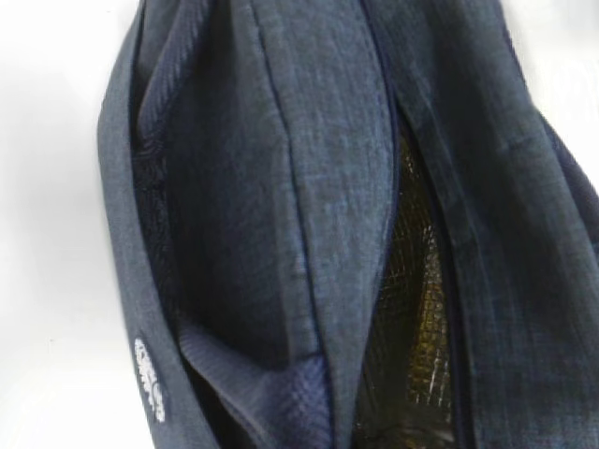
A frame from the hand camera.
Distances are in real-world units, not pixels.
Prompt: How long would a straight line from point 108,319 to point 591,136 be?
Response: approx. 41.6 centimeters

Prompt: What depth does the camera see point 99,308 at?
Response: approx. 27.7 centimeters

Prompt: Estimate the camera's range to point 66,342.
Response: approx. 26.9 centimeters

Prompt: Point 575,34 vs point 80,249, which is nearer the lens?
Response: point 80,249

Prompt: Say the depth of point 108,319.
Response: approx. 27.7 centimeters

